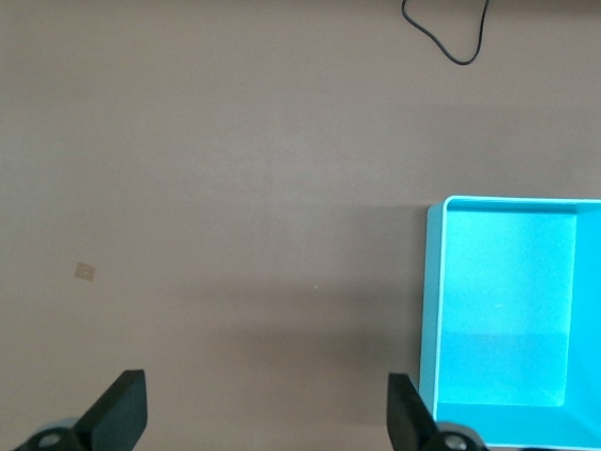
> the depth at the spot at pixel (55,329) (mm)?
627 millimetres.
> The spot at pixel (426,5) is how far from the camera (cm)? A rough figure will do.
61 centimetres.
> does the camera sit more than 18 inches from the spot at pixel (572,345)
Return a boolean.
True
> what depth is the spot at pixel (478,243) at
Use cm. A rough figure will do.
61 centimetres.
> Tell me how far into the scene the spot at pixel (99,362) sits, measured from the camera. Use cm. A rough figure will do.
63 centimetres.
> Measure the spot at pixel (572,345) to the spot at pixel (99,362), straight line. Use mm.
716 millimetres.
